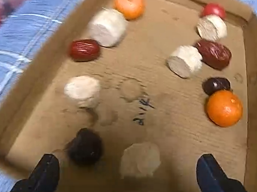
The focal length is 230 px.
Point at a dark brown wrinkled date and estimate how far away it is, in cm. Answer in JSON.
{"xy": [86, 146], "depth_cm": 15.4}
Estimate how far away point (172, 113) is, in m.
0.20
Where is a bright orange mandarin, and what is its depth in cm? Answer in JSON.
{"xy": [224, 108], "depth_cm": 18.4}
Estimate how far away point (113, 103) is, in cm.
19.9
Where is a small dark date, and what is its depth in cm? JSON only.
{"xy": [216, 85], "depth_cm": 20.5}
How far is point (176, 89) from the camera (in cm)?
21.6
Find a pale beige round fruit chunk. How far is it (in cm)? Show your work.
Location: (140, 159)
Edges: (120, 160), (161, 160)
Size in pixels = 161 - 120 = 41 px
True size ≈ 2.6 cm
Distance from the camera = focal length × true size / size in pixels = 230 × 2.6 / 41 = 14.6 cm
